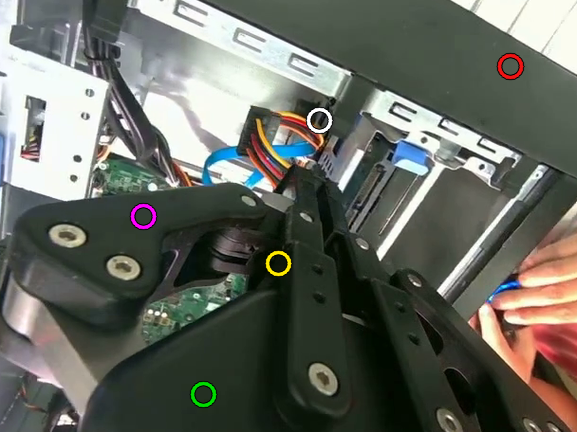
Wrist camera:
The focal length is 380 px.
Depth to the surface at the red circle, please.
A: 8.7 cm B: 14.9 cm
B: 14.9 cm
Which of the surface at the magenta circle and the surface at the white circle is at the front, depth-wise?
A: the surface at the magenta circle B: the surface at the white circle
A: the surface at the magenta circle
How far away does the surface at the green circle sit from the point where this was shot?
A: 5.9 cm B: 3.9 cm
A: 5.9 cm
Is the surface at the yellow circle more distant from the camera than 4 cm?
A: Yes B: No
A: Yes
